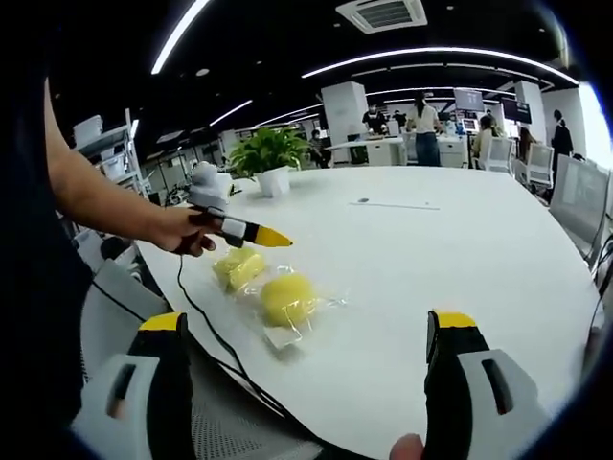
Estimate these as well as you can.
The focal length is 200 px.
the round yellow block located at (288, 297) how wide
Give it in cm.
7.7

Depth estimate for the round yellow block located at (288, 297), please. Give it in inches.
10.6

